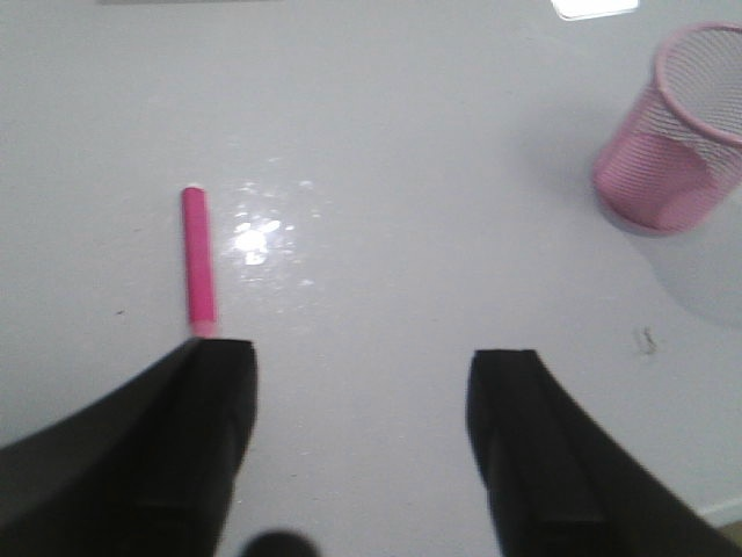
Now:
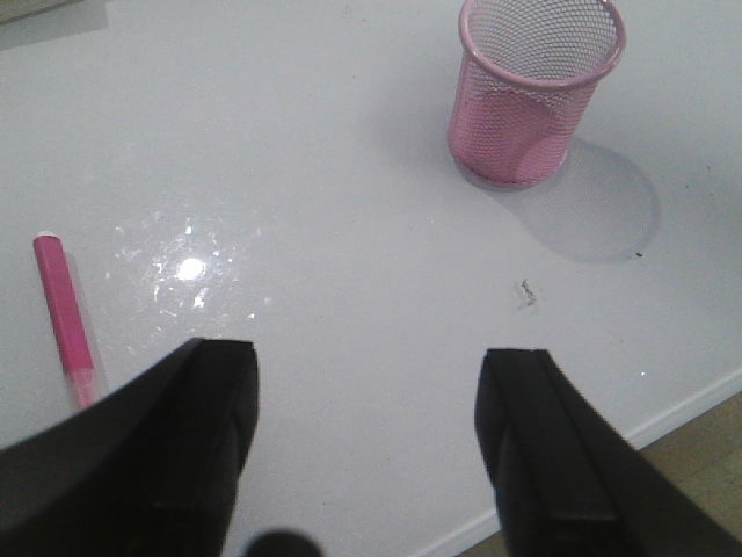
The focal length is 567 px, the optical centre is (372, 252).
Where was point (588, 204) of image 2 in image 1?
[726, 265]
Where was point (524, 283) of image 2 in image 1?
[646, 331]
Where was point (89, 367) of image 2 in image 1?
[211, 320]
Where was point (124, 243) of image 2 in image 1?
[259, 209]
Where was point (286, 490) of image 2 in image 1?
[377, 479]
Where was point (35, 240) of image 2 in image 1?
[184, 190]
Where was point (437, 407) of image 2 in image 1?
hidden
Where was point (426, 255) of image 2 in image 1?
[548, 282]
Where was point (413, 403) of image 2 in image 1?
hidden
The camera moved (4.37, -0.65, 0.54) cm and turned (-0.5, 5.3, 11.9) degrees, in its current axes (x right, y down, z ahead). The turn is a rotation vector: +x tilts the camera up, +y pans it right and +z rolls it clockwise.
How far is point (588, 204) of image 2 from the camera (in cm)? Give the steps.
Same point in image 1: (726, 265)
Lens distortion: small
Without the rotation = (726, 265) rotated by (0.5, -5.3, -11.9) degrees = (652, 195)
Shift in x = 652 - 588 = 64 px
Pixels from centre = 652 - 372 = 280 px
Depth = (focal length * move right - pixels from centre * move ahead) / shift = (567 * 4.37 - 280 * 0.54) / 64 = (2477.79 - 151.2) / 64 = 2326.59 / 64 = 36.4 cm
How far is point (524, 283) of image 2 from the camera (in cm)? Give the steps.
Same point in image 1: (646, 331)
Lens distortion: small
Without the rotation = (646, 331) rotated by (0.5, -5.3, -11.9) degrees = (593, 272)
Shift in x = 593 - 524 = 69 px
Pixels from centre = 593 - 372 = 221 px
Depth = (focal length * move right - pixels from centre * move ahead) / shift = (567 * 4.37 - 221 * 0.54) / 69 = (2477.79 - 119.34) / 69 = 2358.45 / 69 = 34.2 cm
